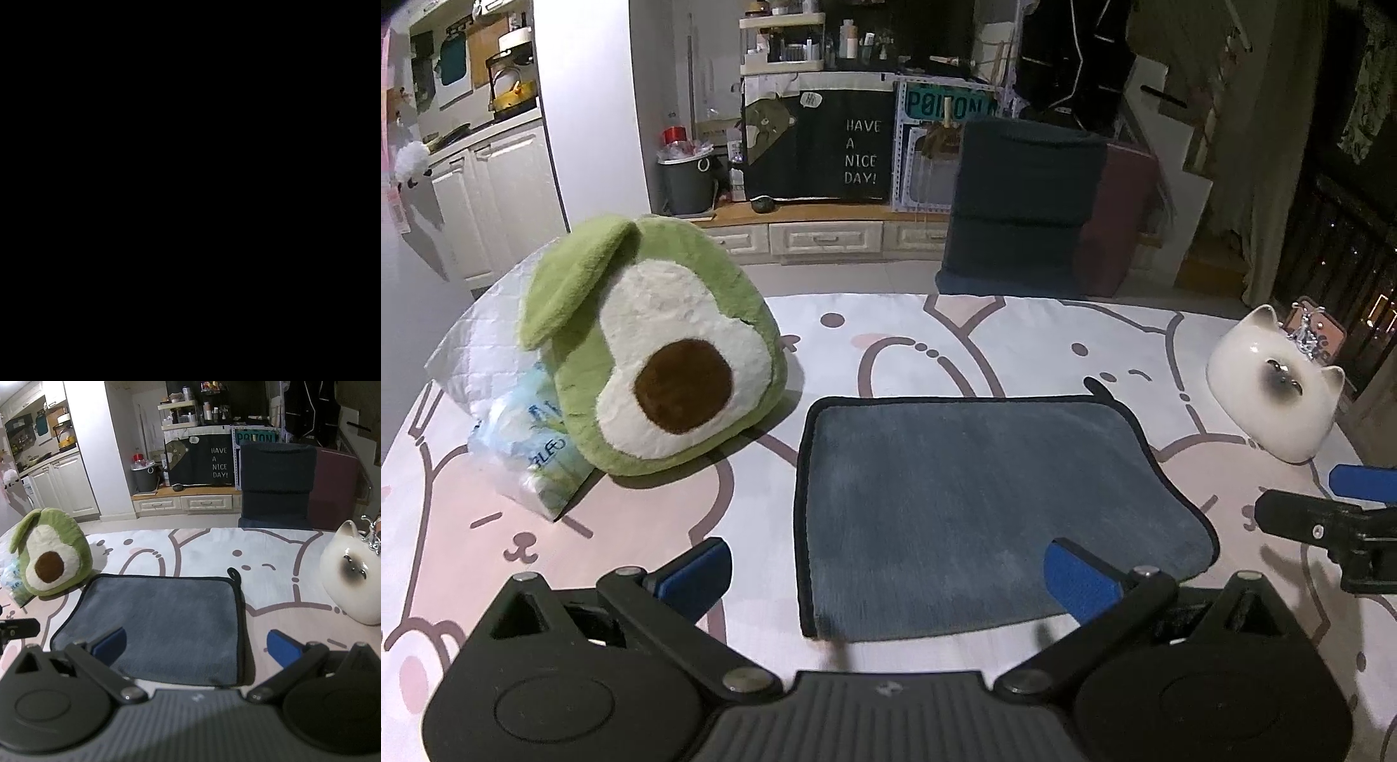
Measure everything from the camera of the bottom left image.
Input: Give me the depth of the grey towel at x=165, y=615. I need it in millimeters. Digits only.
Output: 330
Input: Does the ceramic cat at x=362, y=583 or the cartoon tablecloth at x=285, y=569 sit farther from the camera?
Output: cartoon tablecloth
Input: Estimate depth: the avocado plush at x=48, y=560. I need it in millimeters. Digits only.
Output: 370
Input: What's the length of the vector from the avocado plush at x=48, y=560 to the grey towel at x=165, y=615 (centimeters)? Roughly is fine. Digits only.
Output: 27
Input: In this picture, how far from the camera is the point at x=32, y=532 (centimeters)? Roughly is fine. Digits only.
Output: 36
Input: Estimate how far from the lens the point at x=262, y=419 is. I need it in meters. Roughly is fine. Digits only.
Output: 1.59
